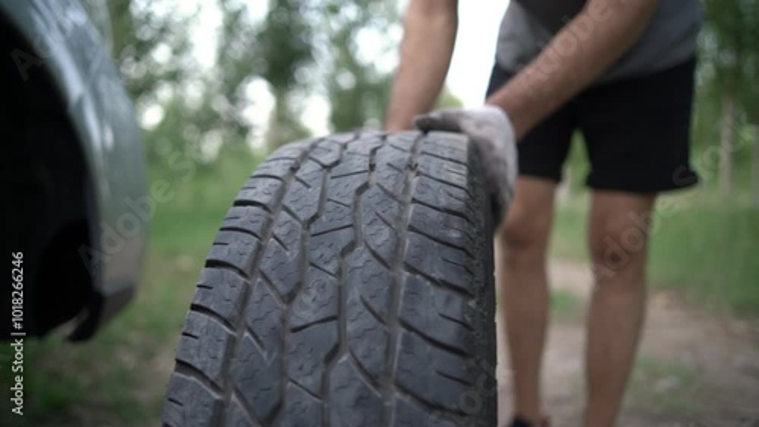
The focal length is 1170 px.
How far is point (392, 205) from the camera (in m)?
1.843
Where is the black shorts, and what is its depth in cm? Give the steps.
Location: (620, 132)
Endpoints: (519, 142), (689, 126)
Span in pixels = sqrt((689 - 519)^2 + (142 - 126)^2) = 171 px
Physical span: about 40.0 cm
Distance = focal length * physical span / span in pixels = 1170 * 40.0 / 171 = 273.7 cm
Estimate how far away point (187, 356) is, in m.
1.775
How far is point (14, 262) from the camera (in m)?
2.486
